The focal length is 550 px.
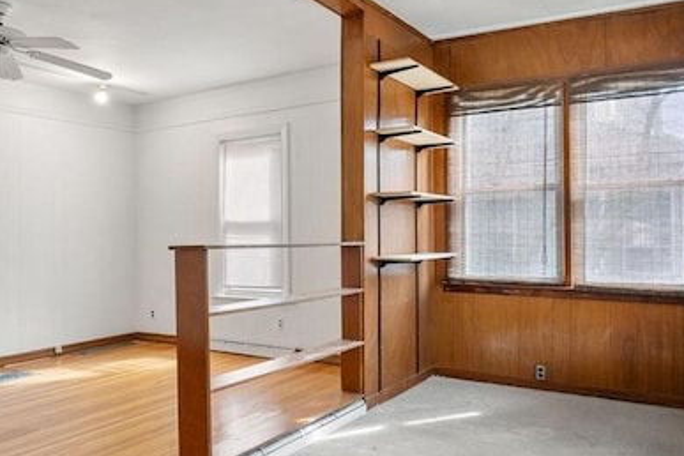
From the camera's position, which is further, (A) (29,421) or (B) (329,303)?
(B) (329,303)

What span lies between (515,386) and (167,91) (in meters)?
4.69

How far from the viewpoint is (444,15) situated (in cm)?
385

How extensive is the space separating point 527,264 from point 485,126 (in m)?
1.12

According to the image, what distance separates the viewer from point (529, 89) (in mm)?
3902

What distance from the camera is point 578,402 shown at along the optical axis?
3572 millimetres

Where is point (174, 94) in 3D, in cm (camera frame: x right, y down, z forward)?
(-181, -149, 637)

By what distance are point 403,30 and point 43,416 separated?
12.1ft

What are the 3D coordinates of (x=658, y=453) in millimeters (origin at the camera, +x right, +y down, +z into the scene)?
(1673, 1193, 2704)

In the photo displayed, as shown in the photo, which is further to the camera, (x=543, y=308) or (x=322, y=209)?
(x=322, y=209)

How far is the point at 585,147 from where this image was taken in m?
3.69

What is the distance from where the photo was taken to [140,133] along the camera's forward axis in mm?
6797

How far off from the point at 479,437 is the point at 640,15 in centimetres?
299

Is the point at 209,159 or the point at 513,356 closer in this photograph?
the point at 513,356

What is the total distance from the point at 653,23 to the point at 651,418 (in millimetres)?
2617

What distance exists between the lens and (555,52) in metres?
3.83

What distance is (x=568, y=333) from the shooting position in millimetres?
3771

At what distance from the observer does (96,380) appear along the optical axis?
4.97 meters

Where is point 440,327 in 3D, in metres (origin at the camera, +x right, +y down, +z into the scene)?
(0.82, 0.81, 4.40)

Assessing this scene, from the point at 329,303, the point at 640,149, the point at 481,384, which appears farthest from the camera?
the point at 329,303

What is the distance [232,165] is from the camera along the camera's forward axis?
19.6ft

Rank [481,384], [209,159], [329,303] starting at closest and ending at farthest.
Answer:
[481,384] → [329,303] → [209,159]

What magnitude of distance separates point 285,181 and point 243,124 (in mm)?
869
